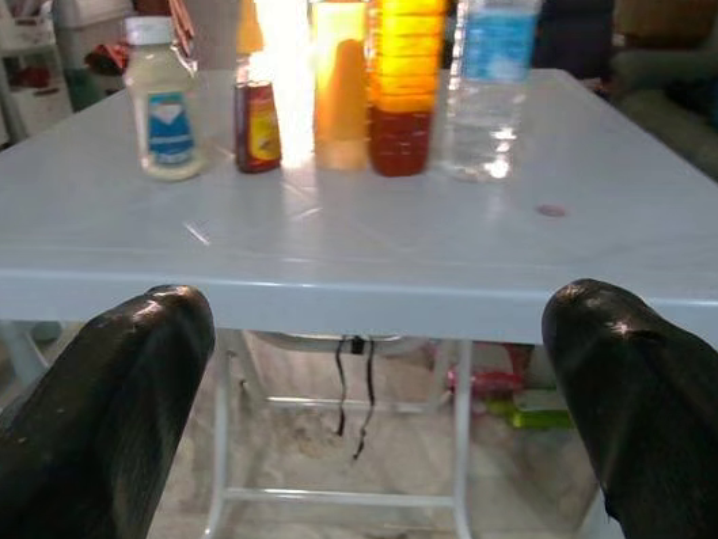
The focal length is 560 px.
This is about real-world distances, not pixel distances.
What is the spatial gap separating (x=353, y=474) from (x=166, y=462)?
1.05 metres

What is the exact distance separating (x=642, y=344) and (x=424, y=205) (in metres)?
0.40

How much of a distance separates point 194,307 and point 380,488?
3.404 ft

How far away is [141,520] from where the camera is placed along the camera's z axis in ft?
0.24

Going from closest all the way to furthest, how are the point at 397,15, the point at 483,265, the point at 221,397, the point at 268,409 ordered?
the point at 483,265 < the point at 397,15 < the point at 221,397 < the point at 268,409

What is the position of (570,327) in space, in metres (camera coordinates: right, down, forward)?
(0.035, 0.010, 0.091)

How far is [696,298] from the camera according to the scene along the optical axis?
342mm

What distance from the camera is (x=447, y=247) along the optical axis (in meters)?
0.40

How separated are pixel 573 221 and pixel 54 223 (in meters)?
0.41

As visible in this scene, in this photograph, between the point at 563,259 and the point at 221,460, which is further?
the point at 221,460

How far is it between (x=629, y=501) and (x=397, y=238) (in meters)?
0.34

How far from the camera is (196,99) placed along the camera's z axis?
49.5 centimetres

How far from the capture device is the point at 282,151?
23.13 inches

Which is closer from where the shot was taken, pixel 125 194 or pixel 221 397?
pixel 125 194

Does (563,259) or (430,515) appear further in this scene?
(430,515)

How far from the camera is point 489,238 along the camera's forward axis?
16.30 inches

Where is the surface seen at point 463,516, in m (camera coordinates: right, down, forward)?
(0.163, 0.387, 0.857)

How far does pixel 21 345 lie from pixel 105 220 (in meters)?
0.78

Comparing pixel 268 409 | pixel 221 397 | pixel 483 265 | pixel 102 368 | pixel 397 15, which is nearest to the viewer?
pixel 102 368

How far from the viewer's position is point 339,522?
98.3cm

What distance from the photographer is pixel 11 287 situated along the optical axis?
36.8 cm

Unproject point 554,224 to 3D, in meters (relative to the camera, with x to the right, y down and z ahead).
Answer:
(0.152, -0.034, 0.436)

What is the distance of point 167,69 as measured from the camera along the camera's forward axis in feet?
1.53
